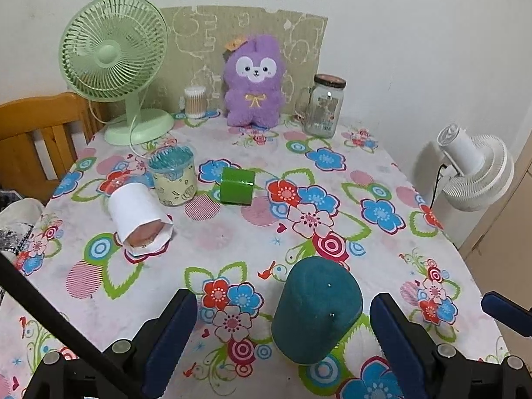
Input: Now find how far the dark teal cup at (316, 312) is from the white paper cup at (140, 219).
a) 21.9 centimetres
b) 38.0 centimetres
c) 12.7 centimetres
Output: a
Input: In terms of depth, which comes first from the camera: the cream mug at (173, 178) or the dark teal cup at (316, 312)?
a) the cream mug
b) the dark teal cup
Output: b
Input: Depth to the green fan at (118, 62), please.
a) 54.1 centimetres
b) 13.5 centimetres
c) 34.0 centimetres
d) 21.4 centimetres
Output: c
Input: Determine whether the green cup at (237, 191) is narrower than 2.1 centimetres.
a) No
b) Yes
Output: a
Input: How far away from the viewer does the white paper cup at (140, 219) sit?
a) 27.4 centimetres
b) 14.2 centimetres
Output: a
